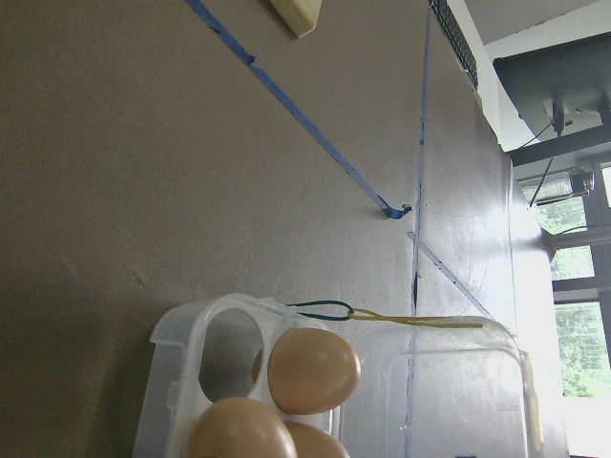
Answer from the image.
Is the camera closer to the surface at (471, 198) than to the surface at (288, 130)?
no

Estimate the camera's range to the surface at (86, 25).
8.0 in

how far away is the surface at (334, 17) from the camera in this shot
16.2 in

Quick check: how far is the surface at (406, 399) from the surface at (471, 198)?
15.1 in

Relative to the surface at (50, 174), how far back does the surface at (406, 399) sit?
8.5 in

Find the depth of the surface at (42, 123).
7.1 in

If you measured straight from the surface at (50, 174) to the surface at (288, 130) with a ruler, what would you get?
6.9 in

